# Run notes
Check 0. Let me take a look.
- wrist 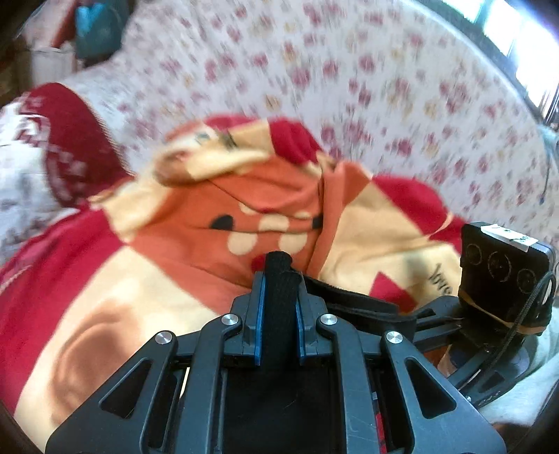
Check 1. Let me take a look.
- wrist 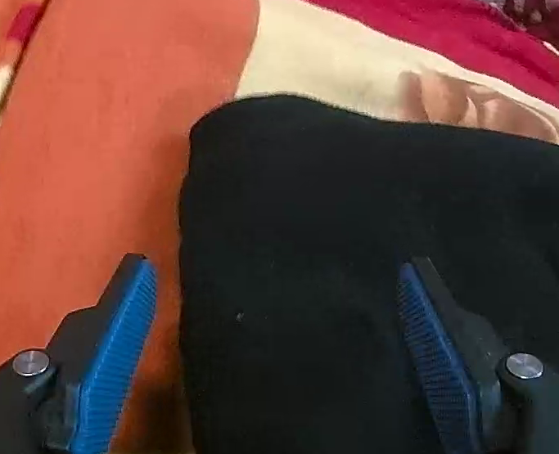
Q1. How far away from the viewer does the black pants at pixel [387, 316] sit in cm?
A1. Its depth is about 13.8 centimetres.

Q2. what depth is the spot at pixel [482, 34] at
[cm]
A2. Roughly 36.8 centimetres.

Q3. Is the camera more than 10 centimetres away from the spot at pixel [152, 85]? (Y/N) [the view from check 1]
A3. Y.

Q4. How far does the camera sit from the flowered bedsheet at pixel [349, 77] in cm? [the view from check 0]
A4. 25.3 centimetres.

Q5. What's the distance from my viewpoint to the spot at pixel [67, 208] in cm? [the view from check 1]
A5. It's roughly 15.9 centimetres from the lens.

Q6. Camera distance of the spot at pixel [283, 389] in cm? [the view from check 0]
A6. 6.9 centimetres from the camera.

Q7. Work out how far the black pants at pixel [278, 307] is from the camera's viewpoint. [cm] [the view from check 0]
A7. Somewhere near 10.5 centimetres.

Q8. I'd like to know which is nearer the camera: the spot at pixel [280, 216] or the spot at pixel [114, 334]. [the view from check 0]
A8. That's the spot at pixel [114, 334].

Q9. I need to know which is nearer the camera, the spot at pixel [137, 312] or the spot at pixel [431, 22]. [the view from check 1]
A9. Should be the spot at pixel [137, 312].

